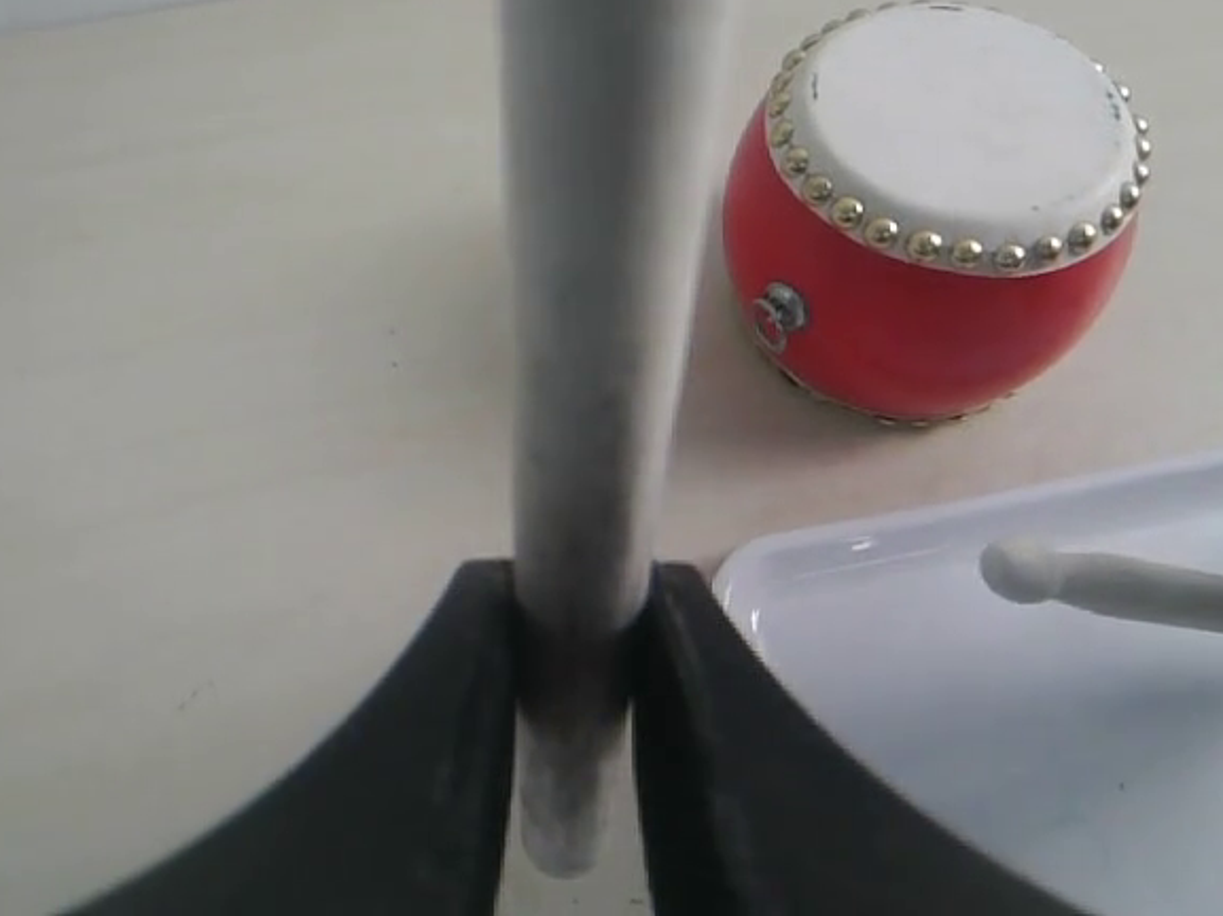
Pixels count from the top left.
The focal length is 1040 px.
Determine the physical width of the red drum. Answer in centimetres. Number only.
13.4
